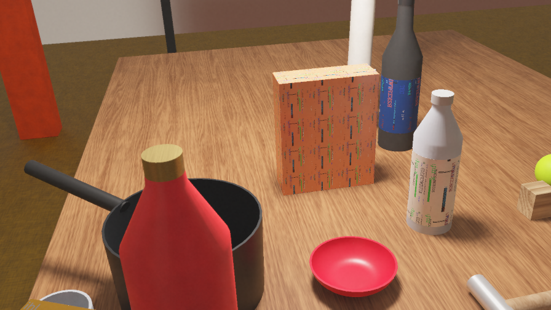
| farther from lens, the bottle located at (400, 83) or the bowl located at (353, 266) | bottle |
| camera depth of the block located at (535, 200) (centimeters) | 80.2 |
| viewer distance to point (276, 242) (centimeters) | 79.7 |
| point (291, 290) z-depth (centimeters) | 70.0 |
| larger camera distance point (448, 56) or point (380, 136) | point (448, 56) |
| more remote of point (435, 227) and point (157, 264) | point (435, 227) |
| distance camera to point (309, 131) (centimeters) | 87.0 |
